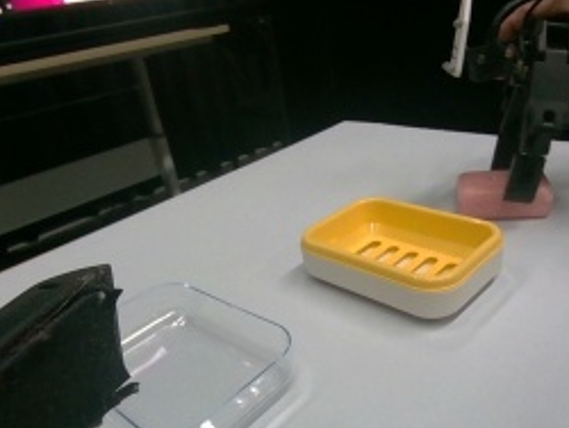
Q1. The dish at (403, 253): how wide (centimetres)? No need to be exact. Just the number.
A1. 14

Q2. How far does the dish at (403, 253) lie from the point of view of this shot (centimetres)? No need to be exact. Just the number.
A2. 38

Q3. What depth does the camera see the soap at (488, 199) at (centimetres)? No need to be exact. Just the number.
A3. 42

